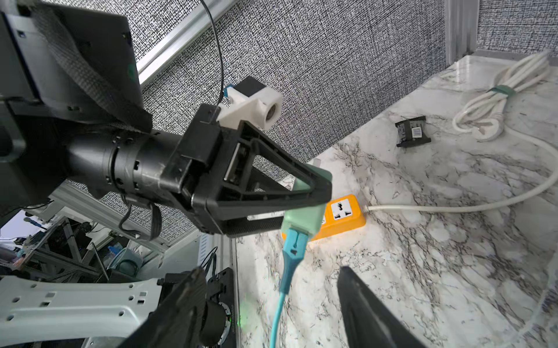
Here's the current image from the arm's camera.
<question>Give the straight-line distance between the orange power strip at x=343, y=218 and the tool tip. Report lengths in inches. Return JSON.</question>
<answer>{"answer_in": 11.6}</answer>
